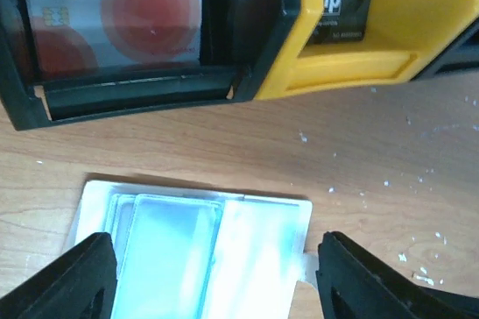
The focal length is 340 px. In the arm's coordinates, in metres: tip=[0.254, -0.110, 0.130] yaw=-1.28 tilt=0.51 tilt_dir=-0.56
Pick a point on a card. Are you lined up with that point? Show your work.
Card: at (103, 12)
Going straight down, the gripper lands at: (137, 168)
Offset right in the picture ≈ -0.017 m
Offset up in the picture ≈ 0.085 m
Picture right, in the arm's axes = (cos(yaw), sin(yaw)) = (cos(-1.28), sin(-1.28)) = (0.287, -0.958)
Picture up, in the arm's axes = (-sin(yaw), cos(yaw)) = (0.958, 0.287)
Move = offset right × picture right + offset up × picture up = -0.017 × (0.287, -0.958) + 0.085 × (0.958, 0.287) = (0.077, 0.041) m
Target = tip + move = (0.254, -0.110) + (0.077, 0.041) = (0.331, -0.069) m
Distance to move = √(0.077² + 0.041²) = 0.087 m
Lined up (within 0.02 m)? 0.087 ≥ 0.02, so no
